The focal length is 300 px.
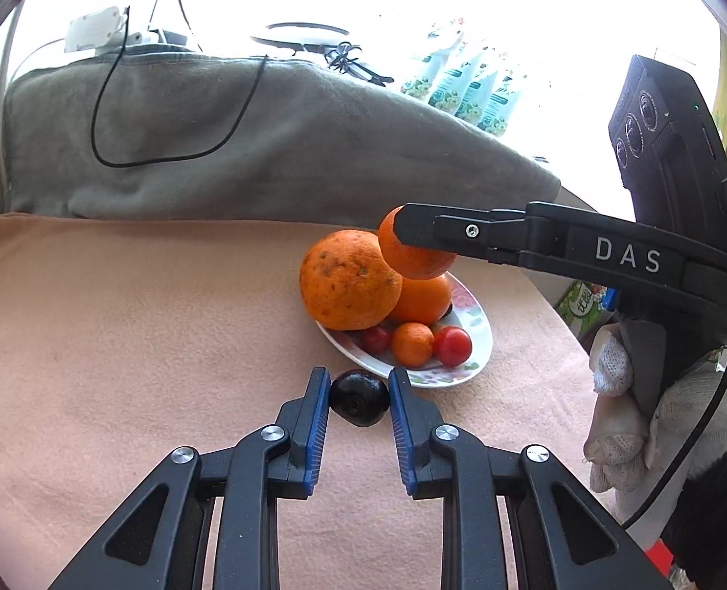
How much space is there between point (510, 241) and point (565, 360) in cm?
34.2

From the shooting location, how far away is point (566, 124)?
1.140 metres

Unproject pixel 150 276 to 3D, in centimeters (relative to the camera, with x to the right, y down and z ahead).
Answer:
(-19.2, -1.7, 22.2)

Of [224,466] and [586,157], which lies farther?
[586,157]

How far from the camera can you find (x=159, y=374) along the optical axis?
0.549 ft

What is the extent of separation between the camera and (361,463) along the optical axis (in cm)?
17.0

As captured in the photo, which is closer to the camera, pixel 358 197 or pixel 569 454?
pixel 569 454

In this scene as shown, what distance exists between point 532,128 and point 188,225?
1534mm

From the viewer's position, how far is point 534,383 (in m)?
0.276

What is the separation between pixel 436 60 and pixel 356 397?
530 millimetres

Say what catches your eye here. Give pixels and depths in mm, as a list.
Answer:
- dark plum (359,403): 110 mm

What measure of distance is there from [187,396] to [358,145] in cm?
27.6

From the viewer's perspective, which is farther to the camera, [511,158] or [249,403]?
[511,158]

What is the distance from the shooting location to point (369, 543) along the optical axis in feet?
0.421

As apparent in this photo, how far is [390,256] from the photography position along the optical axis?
14.5 cm

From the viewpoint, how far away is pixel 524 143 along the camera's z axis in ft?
3.959

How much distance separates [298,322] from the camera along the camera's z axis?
9.71 inches

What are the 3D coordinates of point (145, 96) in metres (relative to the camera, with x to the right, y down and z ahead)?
(-0.197, -0.181, 0.173)
